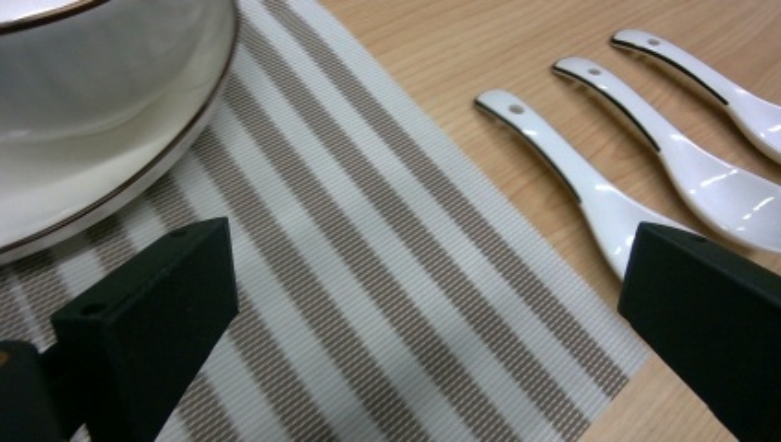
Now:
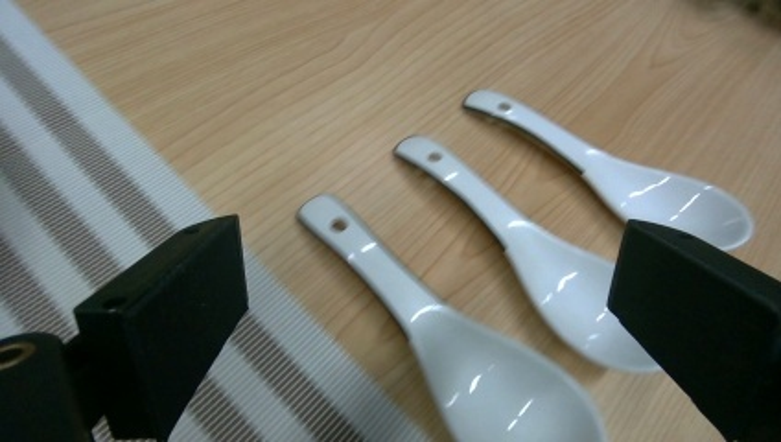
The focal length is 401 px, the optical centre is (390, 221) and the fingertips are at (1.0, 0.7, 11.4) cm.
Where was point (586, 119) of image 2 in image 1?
[725, 66]
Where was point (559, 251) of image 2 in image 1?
[707, 161]
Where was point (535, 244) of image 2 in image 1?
[685, 152]
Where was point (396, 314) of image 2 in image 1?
[570, 181]
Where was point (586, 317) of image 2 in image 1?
[733, 213]
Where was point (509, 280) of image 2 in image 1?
[658, 180]
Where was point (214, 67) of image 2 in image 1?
out of view
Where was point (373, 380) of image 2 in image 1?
[541, 235]
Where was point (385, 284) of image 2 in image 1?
[560, 159]
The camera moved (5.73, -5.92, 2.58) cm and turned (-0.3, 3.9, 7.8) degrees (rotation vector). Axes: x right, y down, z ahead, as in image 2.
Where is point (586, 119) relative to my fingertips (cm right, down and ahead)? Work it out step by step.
Same point in image 1: (725, 66)
Lens distortion: small
With the camera's turn undone = (725, 66) rotated by (0.3, -3.9, -7.8) degrees = (659, 31)
Disparity in y = 31 − 119 = -88 px
Pixels from centre = 31 − 221 = -190 px
Depth = (focal length × move down − pixels from centre × move ahead) ÷ disparity = (401 × (-5.92) − (-190) × 2.58) ÷ (-88) = (-2373.92 − (-490.2)) ÷ (-88) = -1883.72 ÷ (-88) = 21.4 cm
Right of the camera = (x − centre x) × depth ÷ focal length = (586 − 390) × 21.4 ÷ 401 = 10.5 cm
Down from the camera = (y − centre y) × depth ÷ focal length = (119 − 221) × 21.4 ÷ 401 = -5.4 cm
Offset = (right, down, depth) − fingertips = (10.5, -5.4, 21.4) − (1.0, 0.7, 11.4) = (9.5, -6.1, 10.0) cm
Between the fingers? no
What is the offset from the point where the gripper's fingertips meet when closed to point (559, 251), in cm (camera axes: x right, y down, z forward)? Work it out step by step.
Same point in image 1: (707, 161)
Lens distortion: small
With the camera's turn undone = (707, 161) rotated by (0.3, -3.9, -7.8) degrees = (655, 123)
Disparity in y = 123 − 251 = -128 px
Pixels from centre = 123 − 221 = -98 px
Depth = (focal length × move down − pixels from centre × move ahead) ÷ disparity = (401 × (-5.92) − (-98) × 2.58) ÷ (-128) = (-2373.92 − (-252.84)) ÷ (-128) = -2121.08 ÷ (-128) = 16.6 cm
Right of the camera = (x − centre x) × depth ÷ focal length = (559 − 390) × 16.6 ÷ 401 = 7.0 cm
Down from the camera = (y − centre y) × depth ÷ focal length = (251 − 221) × 16.6 ÷ 401 = 1.2 cm
Offset = (right, down, depth) − fingertips = (7.0, 1.2, 16.6) − (1.0, 0.7, 11.4) = (6.0, 0.5, 5.2) cm
Between the fingers? no
